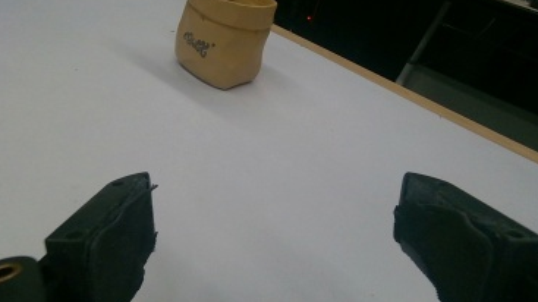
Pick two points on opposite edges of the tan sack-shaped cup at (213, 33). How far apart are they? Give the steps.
Physical span ≈ 7.8 cm
Opposite edges: (179, 24), (262, 46)
Span in pixels = √((262 − 179)² + (46 − 24)²) = 86 px
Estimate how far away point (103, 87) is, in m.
0.256
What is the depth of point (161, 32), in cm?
36.4
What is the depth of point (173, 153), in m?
0.216
